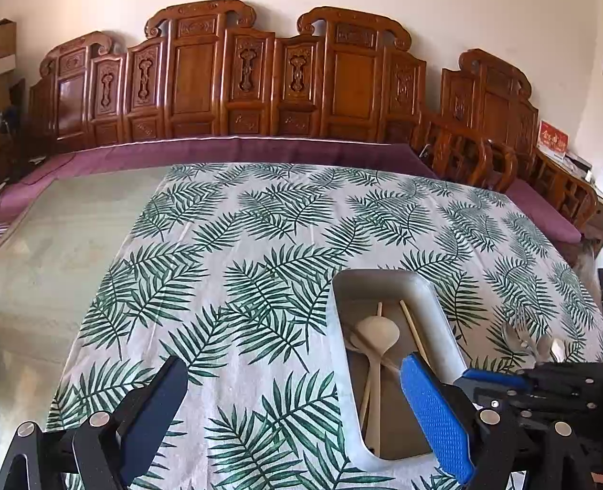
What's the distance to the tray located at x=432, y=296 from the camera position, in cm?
31.0 cm or so.
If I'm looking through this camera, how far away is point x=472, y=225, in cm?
Its depth is about 56.4 cm.
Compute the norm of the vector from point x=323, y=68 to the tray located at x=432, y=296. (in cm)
Around 118.1 cm, point to point.
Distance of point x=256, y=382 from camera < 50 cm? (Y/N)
Y
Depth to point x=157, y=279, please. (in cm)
Depth: 35.8 cm.
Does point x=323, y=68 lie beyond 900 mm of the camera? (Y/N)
Y
